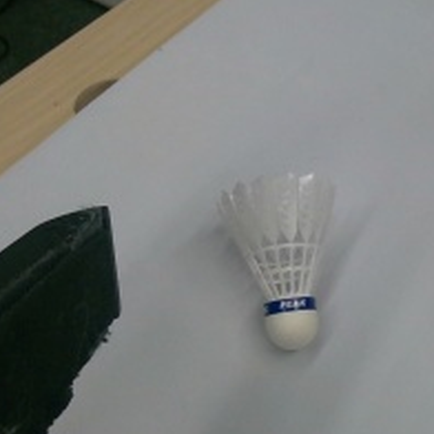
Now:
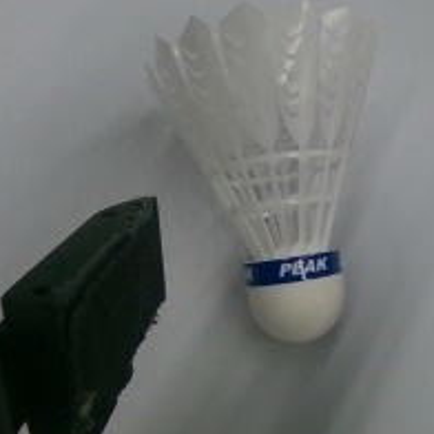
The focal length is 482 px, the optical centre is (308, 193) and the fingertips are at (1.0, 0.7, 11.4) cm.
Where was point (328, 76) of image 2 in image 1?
[303, 206]
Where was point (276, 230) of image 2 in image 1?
[279, 286]
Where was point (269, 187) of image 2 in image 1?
[274, 262]
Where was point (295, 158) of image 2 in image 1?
[288, 247]
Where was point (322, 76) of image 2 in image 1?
[300, 207]
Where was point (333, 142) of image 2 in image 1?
[308, 239]
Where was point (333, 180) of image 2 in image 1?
[309, 259]
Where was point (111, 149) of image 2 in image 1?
[195, 247]
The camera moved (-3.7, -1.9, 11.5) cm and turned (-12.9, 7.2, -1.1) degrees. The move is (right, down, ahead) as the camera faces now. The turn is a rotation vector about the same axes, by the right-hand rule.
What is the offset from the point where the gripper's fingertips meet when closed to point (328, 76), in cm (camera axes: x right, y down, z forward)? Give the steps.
Same point in image 1: (303, 206)
Lens distortion: small
Without the rotation = (303, 206) rotated by (12.9, -7.2, 1.1) degrees = (242, 95)
Parallax in x = 242 − 328 = -86 px
Pixels from centre = 242 − 308 = -66 px
Depth = (focal length × move right − pixels from centre × move ahead) / parallax = (482 × (-3.7) − (-66) × 11.5) / (-86) = (-1783.4 − (-759)) / (-86) = -1024.4 / (-86) = 11.9 cm
Right of the camera = (x − centre x) × depth / focal length = (328 − 308) × 11.9 / 482 = 0.5 cm
Down from the camera = (y − centre y) × depth / focal length = (76 − 193) × 11.9 / 482 = -2.9 cm
From the fingertips = (right, down, depth) − fingertips = (0.5, -2.9, 11.9) − (1.0, 0.7, 11.4) = (-0.5, -3.6, 0.5) cm
If I closed now, would that point be between the fingertips? no
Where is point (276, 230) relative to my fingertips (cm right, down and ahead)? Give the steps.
Same point in image 1: (279, 286)
Lens distortion: small
Without the rotation = (279, 286) rotated by (12.9, -7.2, 1.1) degrees = (217, 176)
Parallax in x = 217 − 276 = -59 px
Pixels from centre = 217 − 308 = -91 px
Depth = (focal length × move right − pixels from centre × move ahead) / parallax = (482 × (-3.7) − (-91) × 11.5) / (-59) = (-1783.4 − (-1046.5)) / (-59) = -736.9 / (-59) = 12.5 cm
Right of the camera = (x − centre x) × depth / focal length = (276 − 308) × 12.5 / 482 = -0.8 cm
Down from the camera = (y − centre y) × depth / focal length = (230 − 193) × 12.5 / 482 = 1.0 cm
From the fingertips = (right, down, depth) − fingertips = (-0.8, 1.0, 12.5) − (1.0, 0.7, 11.4) = (-1.8, 0.3, 1.1) cm
If I closed now, would that point be between the fingertips? maybe
